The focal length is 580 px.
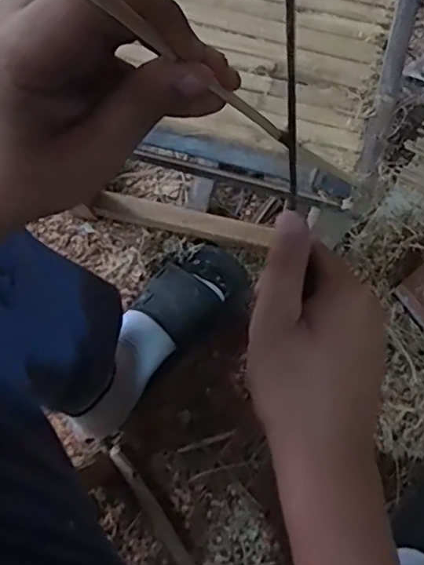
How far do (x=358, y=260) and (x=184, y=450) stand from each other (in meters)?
0.350

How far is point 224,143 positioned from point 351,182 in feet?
0.411

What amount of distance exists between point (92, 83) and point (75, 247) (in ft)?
2.212

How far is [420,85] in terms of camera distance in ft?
2.919

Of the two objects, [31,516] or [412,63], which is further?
[412,63]

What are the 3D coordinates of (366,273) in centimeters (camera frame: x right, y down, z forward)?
(22.2, -1.4, 82.4)

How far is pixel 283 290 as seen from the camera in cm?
30.9

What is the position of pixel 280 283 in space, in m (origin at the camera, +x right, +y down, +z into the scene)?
(0.037, 0.000, 0.309)

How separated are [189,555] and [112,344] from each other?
31.5 centimetres

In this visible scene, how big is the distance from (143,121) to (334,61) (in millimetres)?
401

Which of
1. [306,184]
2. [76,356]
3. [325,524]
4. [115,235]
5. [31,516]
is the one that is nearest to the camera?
[325,524]

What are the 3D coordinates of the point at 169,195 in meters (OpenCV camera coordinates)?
(-0.065, -0.137, 0.903)

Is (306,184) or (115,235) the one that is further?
(115,235)

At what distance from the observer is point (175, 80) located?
205mm

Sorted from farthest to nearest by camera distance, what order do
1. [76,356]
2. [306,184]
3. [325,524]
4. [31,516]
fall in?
[76,356] > [306,184] > [31,516] > [325,524]

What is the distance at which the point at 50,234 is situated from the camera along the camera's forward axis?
0.893m

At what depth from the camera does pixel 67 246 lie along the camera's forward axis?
2.930 ft

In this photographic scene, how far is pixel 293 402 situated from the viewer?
30.1 cm

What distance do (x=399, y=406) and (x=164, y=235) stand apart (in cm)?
41.1

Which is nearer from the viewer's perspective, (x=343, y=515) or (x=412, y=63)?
(x=343, y=515)

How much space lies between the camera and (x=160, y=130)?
538 millimetres

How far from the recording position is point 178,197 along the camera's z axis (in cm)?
89.9

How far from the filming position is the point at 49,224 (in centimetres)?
89.3
